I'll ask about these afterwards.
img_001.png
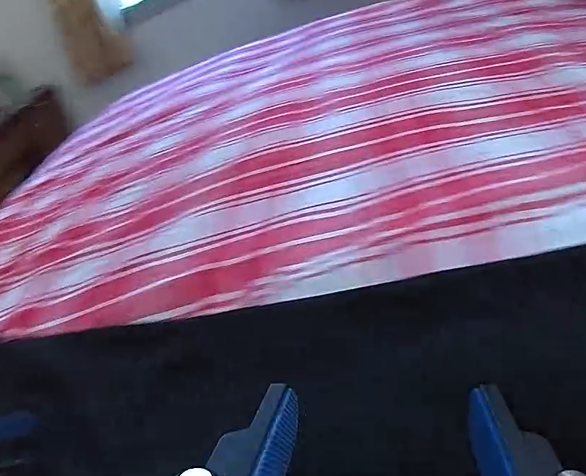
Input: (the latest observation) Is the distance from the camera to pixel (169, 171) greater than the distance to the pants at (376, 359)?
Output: Yes.
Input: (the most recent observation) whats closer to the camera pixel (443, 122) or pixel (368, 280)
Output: pixel (368, 280)
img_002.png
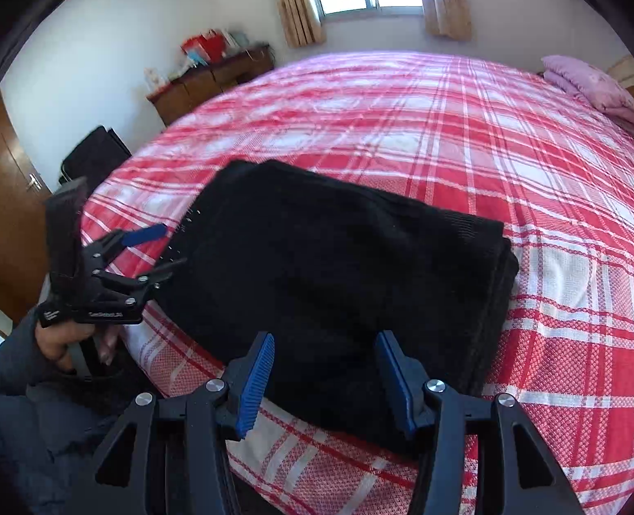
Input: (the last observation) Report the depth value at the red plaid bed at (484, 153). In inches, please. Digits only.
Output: 9.2
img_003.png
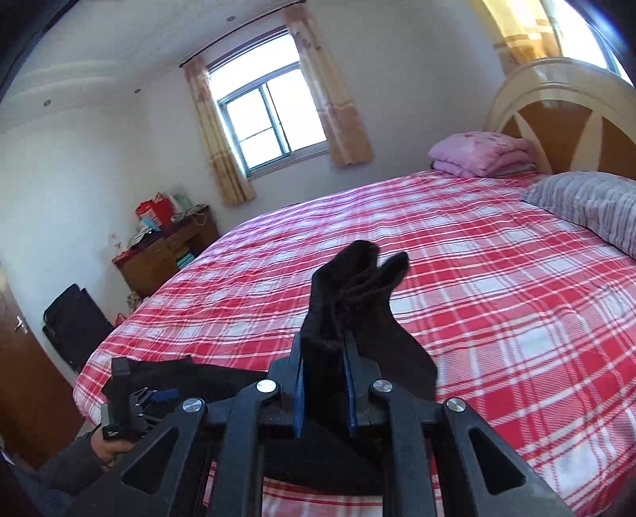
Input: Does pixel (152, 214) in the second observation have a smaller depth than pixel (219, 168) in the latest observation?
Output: Yes.
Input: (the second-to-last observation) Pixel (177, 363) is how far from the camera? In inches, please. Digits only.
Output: 6.8
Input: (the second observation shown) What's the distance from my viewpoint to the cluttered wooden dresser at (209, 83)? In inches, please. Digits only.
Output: 62.6
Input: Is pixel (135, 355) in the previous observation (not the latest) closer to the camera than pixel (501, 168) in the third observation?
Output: Yes.
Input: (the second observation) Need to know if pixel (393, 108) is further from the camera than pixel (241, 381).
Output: Yes.
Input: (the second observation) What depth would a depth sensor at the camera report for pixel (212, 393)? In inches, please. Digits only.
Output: 2.7
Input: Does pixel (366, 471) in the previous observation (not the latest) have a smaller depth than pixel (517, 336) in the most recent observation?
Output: Yes.
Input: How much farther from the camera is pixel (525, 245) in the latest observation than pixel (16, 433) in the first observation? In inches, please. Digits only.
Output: 4.4
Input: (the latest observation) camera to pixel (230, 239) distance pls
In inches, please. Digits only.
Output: 52.9
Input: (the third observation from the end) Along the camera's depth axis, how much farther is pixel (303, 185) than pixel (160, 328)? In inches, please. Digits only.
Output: 4.9
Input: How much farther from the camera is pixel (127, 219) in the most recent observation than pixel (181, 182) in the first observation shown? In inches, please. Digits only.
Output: 57.1
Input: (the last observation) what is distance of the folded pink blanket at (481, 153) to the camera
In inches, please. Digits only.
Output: 32.5
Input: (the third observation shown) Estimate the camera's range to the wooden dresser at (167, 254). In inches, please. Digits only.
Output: 78.1
